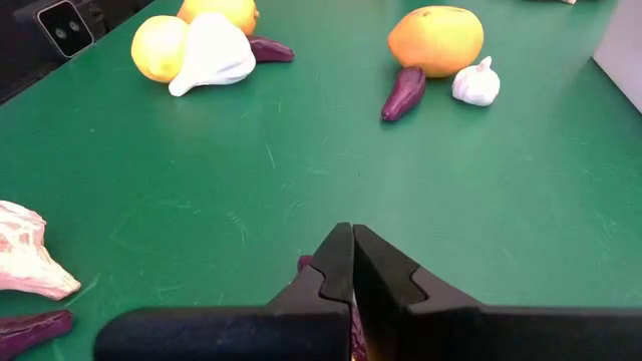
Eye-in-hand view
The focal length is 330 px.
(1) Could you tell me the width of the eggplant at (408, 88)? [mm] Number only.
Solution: 22
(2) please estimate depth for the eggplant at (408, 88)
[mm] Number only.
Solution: 251
